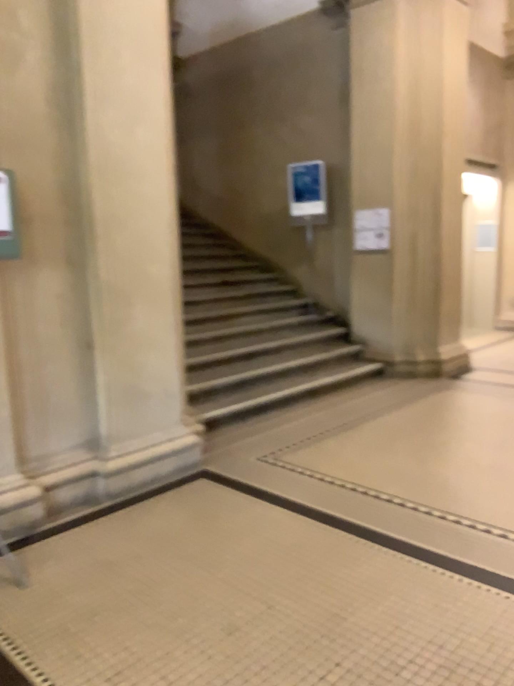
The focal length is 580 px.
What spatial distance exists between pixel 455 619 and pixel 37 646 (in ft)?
5.15

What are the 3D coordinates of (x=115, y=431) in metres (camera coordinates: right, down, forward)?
(-0.87, 0.55, 3.50)

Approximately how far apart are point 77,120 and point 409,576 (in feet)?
9.47

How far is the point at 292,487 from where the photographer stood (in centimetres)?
349

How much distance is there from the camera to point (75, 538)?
2.94m

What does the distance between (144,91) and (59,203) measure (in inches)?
34.1

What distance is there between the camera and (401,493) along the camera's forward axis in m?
3.36

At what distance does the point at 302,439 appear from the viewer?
14.3 feet

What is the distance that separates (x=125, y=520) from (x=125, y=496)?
0.28 metres

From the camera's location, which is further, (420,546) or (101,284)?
(101,284)

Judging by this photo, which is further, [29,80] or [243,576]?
[29,80]

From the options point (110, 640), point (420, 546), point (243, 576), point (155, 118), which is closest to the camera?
point (110, 640)

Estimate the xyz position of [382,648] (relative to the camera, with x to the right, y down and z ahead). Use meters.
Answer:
(0.44, 1.09, 2.06)

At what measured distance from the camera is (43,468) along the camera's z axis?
10.5 feet

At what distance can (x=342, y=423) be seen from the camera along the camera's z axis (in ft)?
15.4

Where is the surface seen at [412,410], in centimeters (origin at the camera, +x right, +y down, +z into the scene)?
(133, 60, 500)

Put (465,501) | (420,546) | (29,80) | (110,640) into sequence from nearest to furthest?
(110,640) → (420,546) → (29,80) → (465,501)

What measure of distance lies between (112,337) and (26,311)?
1.69ft

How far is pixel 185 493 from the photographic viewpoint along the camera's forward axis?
3463 mm

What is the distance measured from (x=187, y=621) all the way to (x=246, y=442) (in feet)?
7.07

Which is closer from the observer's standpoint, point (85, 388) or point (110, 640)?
point (110, 640)

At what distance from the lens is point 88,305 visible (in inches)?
133

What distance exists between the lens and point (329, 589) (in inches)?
95.7
